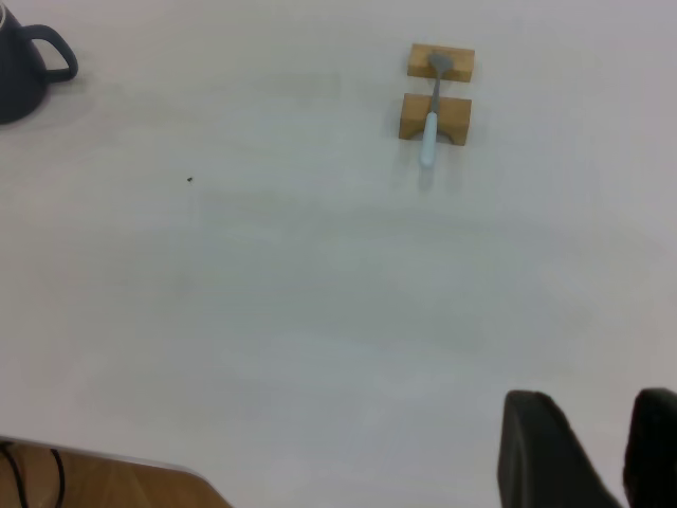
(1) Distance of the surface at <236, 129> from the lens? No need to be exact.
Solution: 61 centimetres
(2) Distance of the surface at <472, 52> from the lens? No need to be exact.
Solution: 63 centimetres
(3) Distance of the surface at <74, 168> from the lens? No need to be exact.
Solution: 59 centimetres
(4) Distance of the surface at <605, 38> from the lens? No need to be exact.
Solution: 66 centimetres
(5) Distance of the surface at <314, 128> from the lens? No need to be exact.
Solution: 61 centimetres
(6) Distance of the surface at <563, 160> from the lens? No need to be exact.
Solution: 59 centimetres
